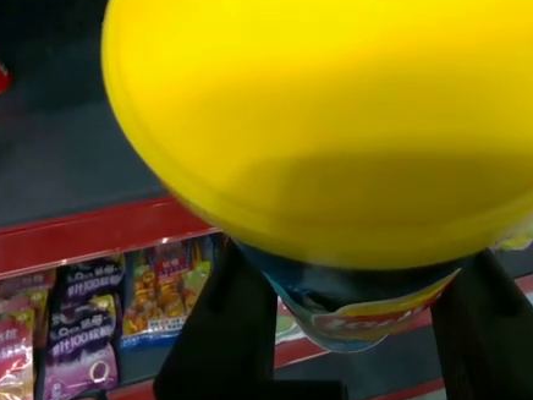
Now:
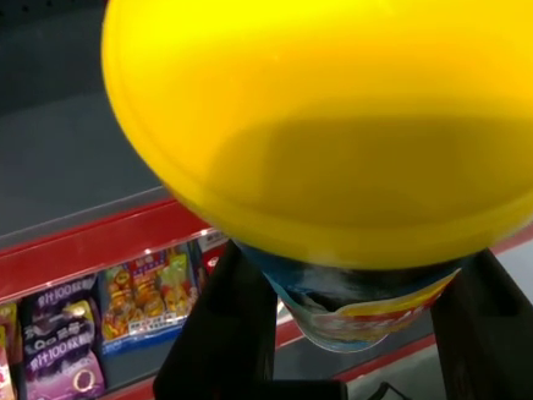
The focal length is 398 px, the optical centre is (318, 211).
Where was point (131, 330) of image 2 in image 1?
[149, 328]
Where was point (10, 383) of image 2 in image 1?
[31, 365]
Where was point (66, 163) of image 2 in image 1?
[120, 150]
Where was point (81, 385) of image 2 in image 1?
[96, 376]
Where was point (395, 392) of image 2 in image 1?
out of view
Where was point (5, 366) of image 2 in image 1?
[29, 348]
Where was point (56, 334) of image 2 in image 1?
[80, 324]
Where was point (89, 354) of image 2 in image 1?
[108, 346]
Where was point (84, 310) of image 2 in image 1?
[108, 303]
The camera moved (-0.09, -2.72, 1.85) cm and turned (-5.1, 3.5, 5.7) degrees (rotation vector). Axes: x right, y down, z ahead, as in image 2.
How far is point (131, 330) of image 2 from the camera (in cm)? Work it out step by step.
Match in image 1: (149, 328)
Lens distortion: small
With the camera's turn undone = (149, 328) rotated by (5.1, -3.5, -5.7) degrees = (135, 310)
Disparity in y = 310 - 330 = -20 px
Pixels from centre = 310 - 211 = 99 px
Depth = (focal length · move down - pixels from centre · move ahead) / disparity = (398 · (-2.72) - 99 · 1.85) / (-20) = (-1082.56 - 183.15) / (-20) = -1265.71 / (-20) = 63.3 cm
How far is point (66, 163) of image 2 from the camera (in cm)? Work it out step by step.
Match in image 1: (120, 150)
Lens distortion: small
With the camera's turn undone = (120, 150) rotated by (5.1, -3.5, -5.7) degrees = (78, 133)
Disparity in y = 133 - 163 = -30 px
Pixels from centre = 133 - 211 = -78 px
Depth = (focal length · move down - pixels from centre · move ahead) / disparity = (398 · (-2.72) - (-78) · 1.85) / (-30) = (-1082.56 - (-144.3)) / (-30) = -938.26 / (-30) = 31.3 cm
